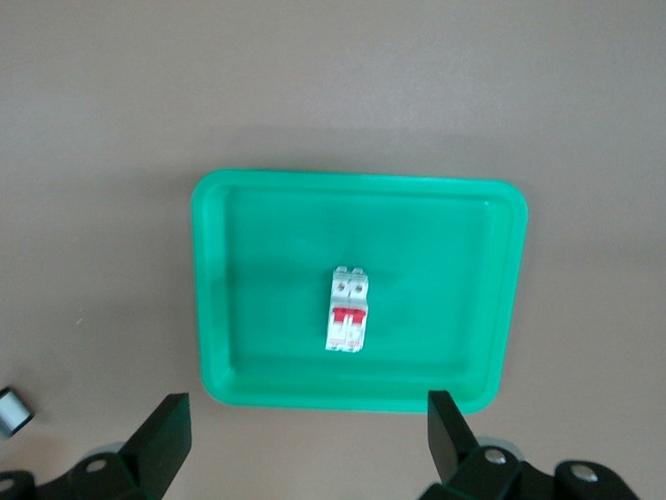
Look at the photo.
how far up or down should you move the gripper, in its own frame, to line up on the green tray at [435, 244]? up: 0.036 m
Tell me the sideways distance I'd have to cover to line up with the green tray. right: 0.120 m
If I'm looking through this camera, how far away is the green tray? 0.432 m
